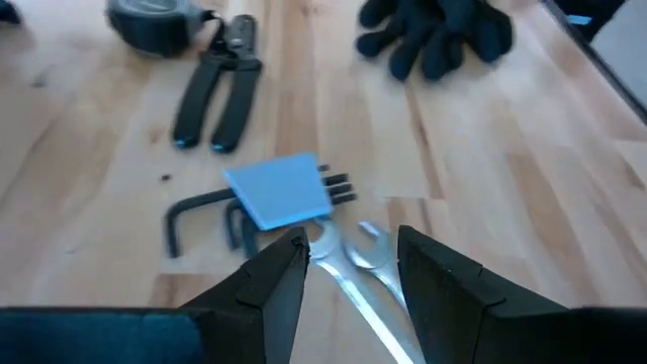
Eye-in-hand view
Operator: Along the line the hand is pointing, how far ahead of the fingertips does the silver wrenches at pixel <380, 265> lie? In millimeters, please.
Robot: 64 millimeters
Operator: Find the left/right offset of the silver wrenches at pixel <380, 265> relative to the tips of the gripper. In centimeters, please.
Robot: right: 2.1 centimeters
